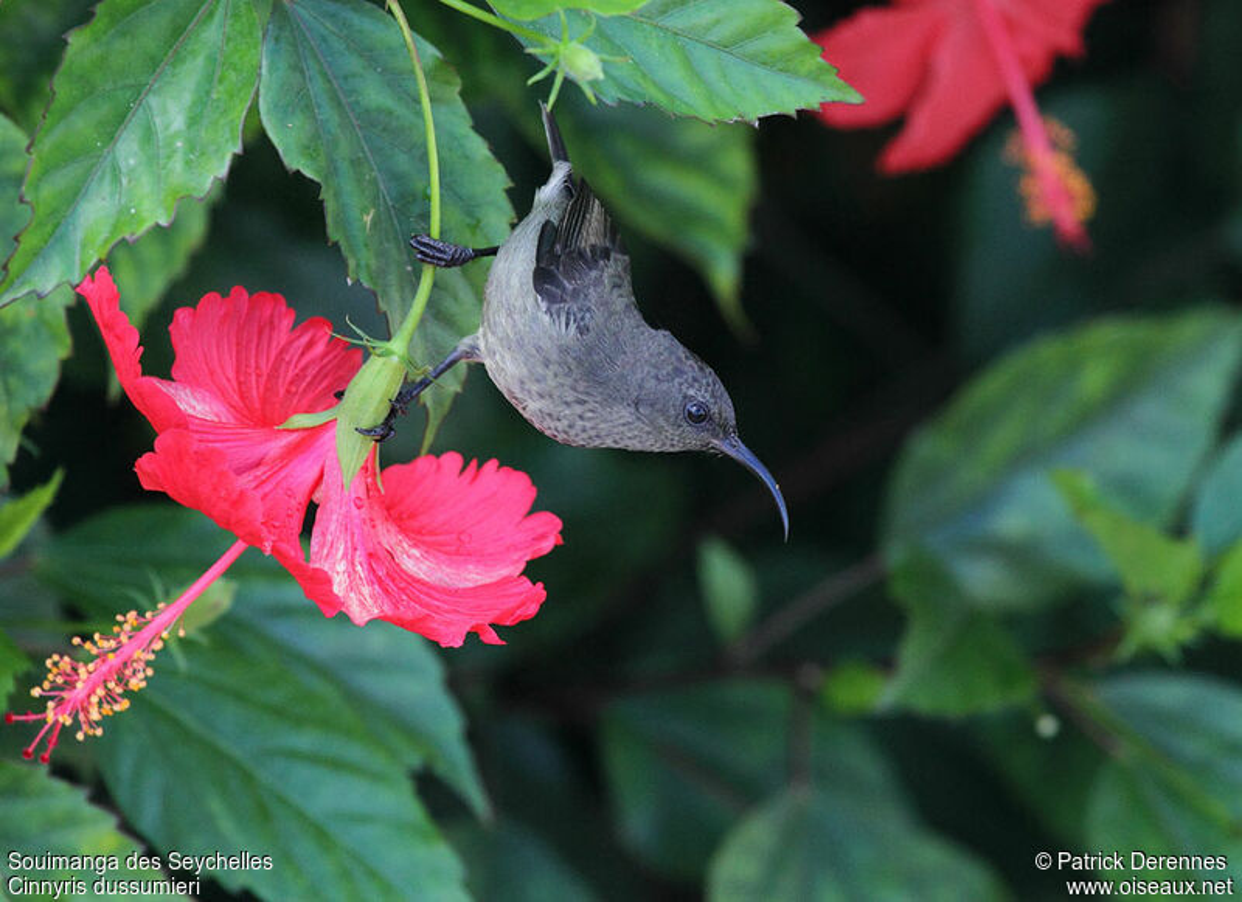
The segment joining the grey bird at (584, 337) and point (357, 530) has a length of 0.060 m.
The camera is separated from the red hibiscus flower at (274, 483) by 0.386 m.
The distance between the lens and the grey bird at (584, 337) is 0.378 m.
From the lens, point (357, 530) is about 0.384 m away.
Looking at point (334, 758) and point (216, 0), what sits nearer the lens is point (216, 0).
